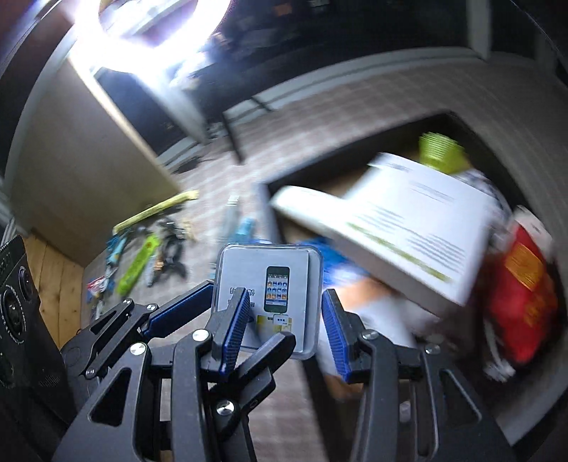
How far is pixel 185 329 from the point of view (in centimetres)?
28.5

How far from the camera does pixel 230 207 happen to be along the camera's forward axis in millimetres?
334

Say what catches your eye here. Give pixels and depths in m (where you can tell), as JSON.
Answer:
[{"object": "wooden board", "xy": [88, 170]}, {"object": "white booklet", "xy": [419, 213], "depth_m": 0.155}, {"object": "yellow straw packet", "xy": [155, 209], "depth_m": 0.391}, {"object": "red packet", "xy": [522, 284]}, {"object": "green packet", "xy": [138, 263], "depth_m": 0.375}]

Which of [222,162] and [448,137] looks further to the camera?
[222,162]

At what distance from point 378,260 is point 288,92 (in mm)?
424

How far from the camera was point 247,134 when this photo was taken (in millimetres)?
404

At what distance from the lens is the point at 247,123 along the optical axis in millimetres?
422

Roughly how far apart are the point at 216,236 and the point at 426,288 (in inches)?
11.43

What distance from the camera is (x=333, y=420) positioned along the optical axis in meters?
0.159

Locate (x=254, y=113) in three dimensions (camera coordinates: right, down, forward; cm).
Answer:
(-6.8, -27.4, 42.7)

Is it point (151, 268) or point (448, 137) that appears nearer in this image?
point (448, 137)

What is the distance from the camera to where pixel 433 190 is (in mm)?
161

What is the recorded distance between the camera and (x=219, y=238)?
31.8 centimetres

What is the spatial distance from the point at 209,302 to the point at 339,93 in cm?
43.9

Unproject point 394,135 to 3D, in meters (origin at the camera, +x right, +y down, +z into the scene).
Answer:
(0.145, -0.135, 0.242)

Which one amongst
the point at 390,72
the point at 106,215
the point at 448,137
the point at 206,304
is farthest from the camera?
the point at 106,215

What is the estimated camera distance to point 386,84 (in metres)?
0.335

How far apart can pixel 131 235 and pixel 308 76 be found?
550 millimetres
